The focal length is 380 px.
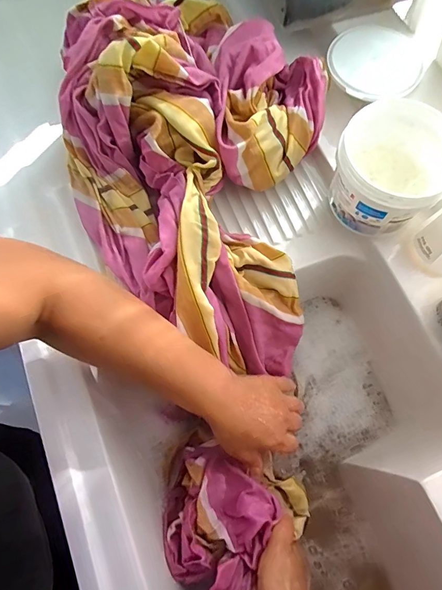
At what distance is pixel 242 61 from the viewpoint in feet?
1.38

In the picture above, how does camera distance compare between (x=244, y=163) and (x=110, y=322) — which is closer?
(x=110, y=322)

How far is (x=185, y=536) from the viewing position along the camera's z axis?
0.40 m

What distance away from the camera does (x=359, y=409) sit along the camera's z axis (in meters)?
0.51

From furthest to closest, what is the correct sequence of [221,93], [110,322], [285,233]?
1. [285,233]
2. [221,93]
3. [110,322]

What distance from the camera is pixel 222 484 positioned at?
43.2cm

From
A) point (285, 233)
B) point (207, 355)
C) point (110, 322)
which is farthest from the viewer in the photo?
point (285, 233)

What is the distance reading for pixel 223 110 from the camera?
0.41 meters

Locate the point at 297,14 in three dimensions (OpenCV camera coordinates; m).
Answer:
(0.102, -0.371, 0.513)

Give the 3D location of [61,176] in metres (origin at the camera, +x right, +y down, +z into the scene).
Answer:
(-0.216, -0.162, 0.527)

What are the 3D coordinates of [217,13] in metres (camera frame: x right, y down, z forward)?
(-0.003, -0.361, 0.500)

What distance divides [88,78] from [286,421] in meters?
0.41

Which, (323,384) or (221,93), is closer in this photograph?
(221,93)

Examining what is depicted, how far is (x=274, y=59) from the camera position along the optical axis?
419mm

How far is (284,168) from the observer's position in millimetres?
453

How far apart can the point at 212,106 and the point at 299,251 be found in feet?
0.65

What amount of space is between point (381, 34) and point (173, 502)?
2.178 ft

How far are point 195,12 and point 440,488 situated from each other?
605 millimetres

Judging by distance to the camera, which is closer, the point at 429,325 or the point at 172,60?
the point at 172,60

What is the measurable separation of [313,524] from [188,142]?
506 millimetres

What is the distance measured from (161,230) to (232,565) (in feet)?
1.16

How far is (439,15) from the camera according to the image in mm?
503

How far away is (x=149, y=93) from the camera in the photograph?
0.42m
